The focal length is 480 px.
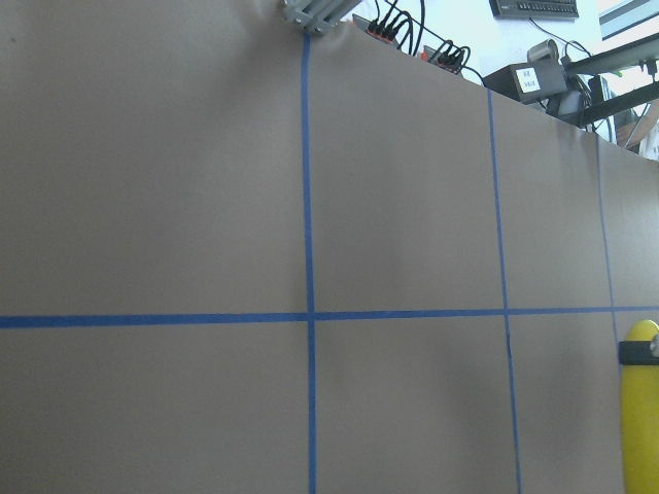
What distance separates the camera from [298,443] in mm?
527

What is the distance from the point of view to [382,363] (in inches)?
24.27

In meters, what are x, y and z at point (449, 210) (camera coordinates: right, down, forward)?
(0.187, -0.060, 0.744)

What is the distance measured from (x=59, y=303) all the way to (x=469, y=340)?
1.821ft

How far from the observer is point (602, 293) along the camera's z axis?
1.016m

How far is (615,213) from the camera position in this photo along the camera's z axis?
1.107 metres

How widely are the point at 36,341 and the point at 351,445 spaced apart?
1.172ft

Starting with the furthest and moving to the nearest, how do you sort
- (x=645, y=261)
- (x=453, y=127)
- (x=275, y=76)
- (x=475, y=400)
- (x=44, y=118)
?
1. (x=645, y=261)
2. (x=453, y=127)
3. (x=475, y=400)
4. (x=275, y=76)
5. (x=44, y=118)

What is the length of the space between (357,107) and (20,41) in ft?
1.284

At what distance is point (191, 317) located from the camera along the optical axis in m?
0.475

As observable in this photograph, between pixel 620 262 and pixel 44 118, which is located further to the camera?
pixel 620 262

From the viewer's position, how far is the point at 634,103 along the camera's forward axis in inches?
44.34

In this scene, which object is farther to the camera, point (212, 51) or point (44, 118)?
point (212, 51)

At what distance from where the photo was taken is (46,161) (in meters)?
0.417

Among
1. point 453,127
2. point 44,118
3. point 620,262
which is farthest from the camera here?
point 620,262

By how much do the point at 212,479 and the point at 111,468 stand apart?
0.318ft

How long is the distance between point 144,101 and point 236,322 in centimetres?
24.3

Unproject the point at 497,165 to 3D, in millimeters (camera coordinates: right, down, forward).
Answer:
(297, -148, 843)

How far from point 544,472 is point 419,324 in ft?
1.245

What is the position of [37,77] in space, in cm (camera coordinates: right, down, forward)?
(-25.9, -15.2, 42.2)

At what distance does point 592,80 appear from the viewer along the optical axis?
132.8cm

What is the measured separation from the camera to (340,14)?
1.954ft

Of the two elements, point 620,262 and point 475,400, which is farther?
point 620,262
